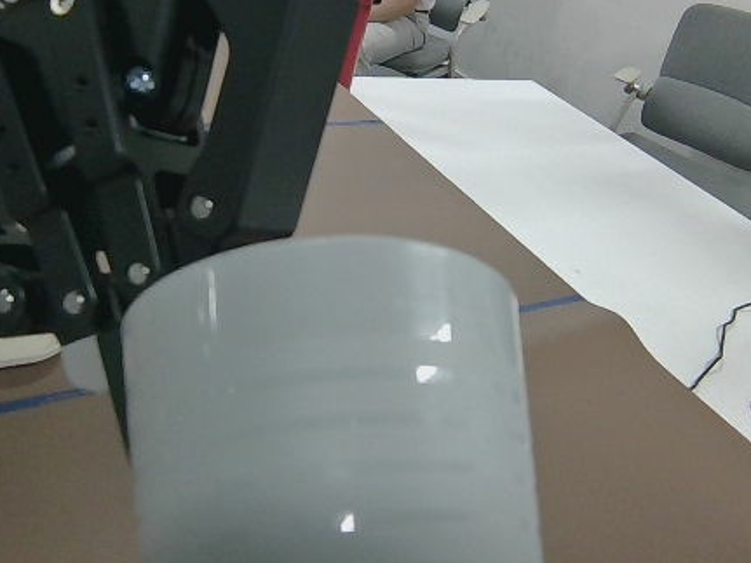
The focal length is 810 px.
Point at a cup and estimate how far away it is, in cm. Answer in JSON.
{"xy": [330, 419], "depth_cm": 12.5}
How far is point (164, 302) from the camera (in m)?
0.138
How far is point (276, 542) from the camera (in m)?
0.123
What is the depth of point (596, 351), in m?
0.760
